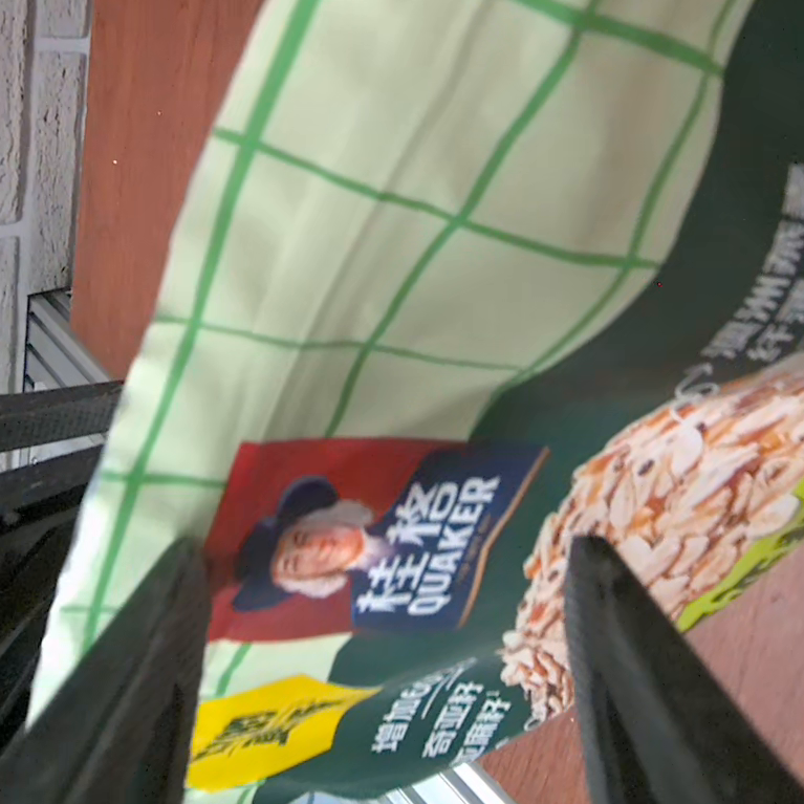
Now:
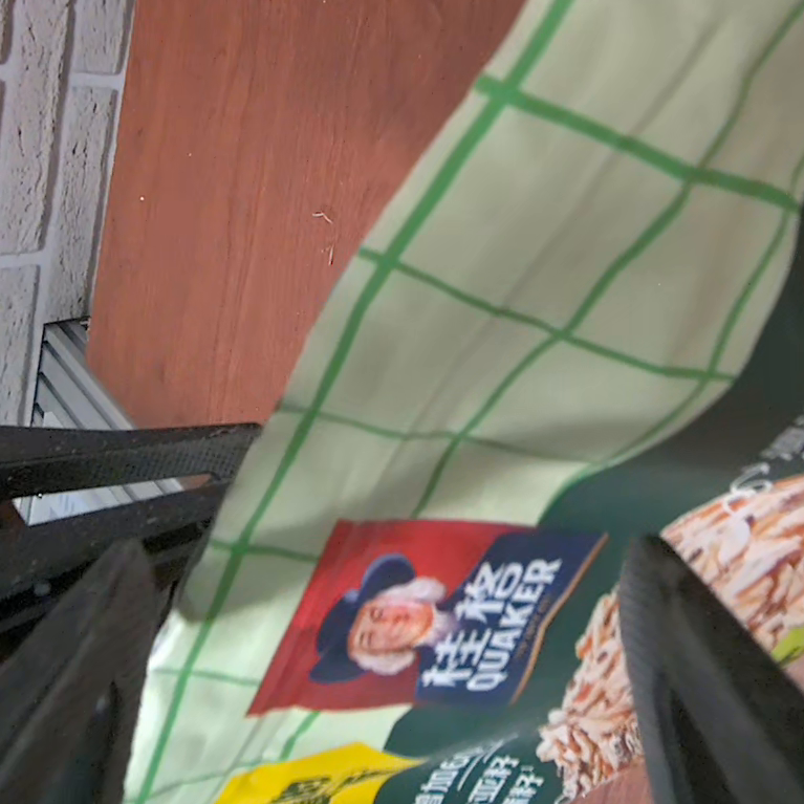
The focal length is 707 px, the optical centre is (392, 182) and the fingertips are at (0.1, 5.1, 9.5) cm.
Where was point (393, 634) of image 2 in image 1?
[321, 559]
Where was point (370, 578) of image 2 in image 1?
[287, 502]
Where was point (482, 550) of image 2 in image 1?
[410, 469]
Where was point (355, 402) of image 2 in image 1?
[240, 309]
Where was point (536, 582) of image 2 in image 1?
[473, 501]
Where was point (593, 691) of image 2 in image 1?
[548, 611]
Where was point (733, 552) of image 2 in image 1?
[687, 464]
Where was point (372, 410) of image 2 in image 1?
[261, 318]
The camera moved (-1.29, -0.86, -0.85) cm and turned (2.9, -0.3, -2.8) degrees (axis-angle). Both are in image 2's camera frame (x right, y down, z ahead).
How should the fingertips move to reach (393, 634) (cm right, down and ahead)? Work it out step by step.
Same point in image 1: (321, 559)
Lens distortion: small
Corrected for the turn = (321, 559) rotated by (-2.9, 0.3, 2.8) degrees = (303, 602)
Disparity in x = 303 - 393 = -90 px
Pixels from centre = 303 - 392 = -89 px
Depth = (focal length * move right - pixels from centre * move ahead) / disparity = (707 * (-1.29) - (-89) * (-0.85)) / (-90) = (-912.03 - 75.65) / (-90) = -987.68 / (-90) = 11.0 cm
Right of the camera: about 0.0 cm
Down from the camera: about 6.6 cm
From the fingertips = (right, down, depth) - fingertips = (0.0, 6.6, 11.0) - (0.1, 5.1, 9.5) = (-0.1, 1.5, 1.5) cm
If I closed now, would that point be between the fingertips? no
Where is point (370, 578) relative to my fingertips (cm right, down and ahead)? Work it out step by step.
Same point in image 1: (287, 502)
Lens distortion: small
Corrected for the turn = (287, 502) rotated by (-2.9, 0.3, 2.8) degrees = (271, 540)
Disparity in x = 271 - 370 = -99 px
Pixels from centre = 271 - 392 = -121 px
Depth = (focal length * move right - pixels from centre * move ahead) / disparity = (707 * (-1.29) - (-121) * (-0.85)) / (-99) = (-912.03 - 102.85) / (-99) = -1014.88 / (-99) = 10.3 cm
Right of the camera: about -0.3 cm
Down from the camera: about 5.4 cm
From the fingertips = (right, down, depth) - fingertips = (-0.3, 5.4, 10.3) - (0.1, 5.1, 9.5) = (-0.4, 0.3, 0.8) cm
If I closed now, would that point be between the fingertips? maybe
